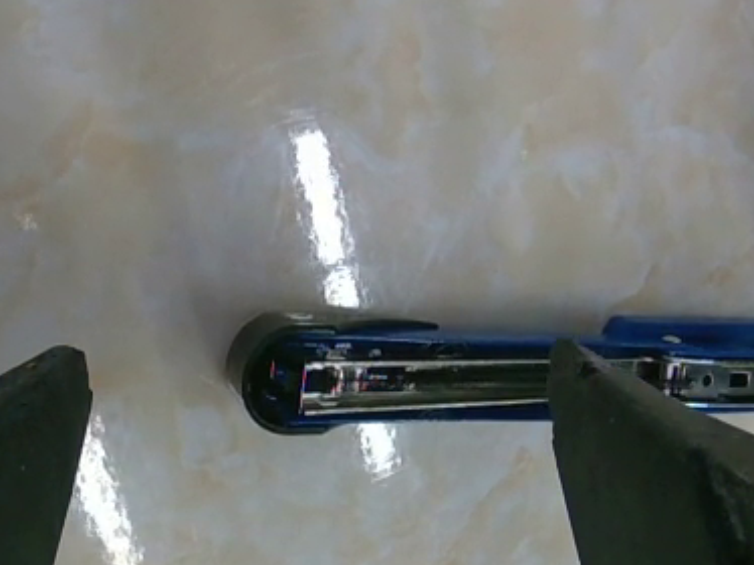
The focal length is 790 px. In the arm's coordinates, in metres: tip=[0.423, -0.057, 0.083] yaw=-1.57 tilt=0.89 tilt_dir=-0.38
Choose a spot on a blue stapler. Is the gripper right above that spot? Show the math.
Blue stapler: pixel (309, 374)
Where the gripper would land: (214, 322)
Error right in the picture ≈ 0.015 m
Error up in the picture ≈ -0.010 m
Picture right, in the arm's axes = (cos(yaw), sin(yaw)) = (cos(-1.57), sin(-1.57)) = (0.001, -1.000)
Picture up, in the arm's axes = (-sin(yaw), cos(yaw)) = (1.000, 0.001)
Move = error right * picture right + error up * picture up = 0.015 * (0.001, -1.000) + (-0.010) * (1.000, 0.001) = (-0.010, -0.015) m
New position = tip + move = (0.423, -0.057) + (-0.010, -0.015) = (0.413, -0.072) m
Length of the move = sqrt((-0.010)^2 + (-0.015)^2) = 0.018 m
Lined up (within 0.02 m)? 0.018 < 0.02, so yes
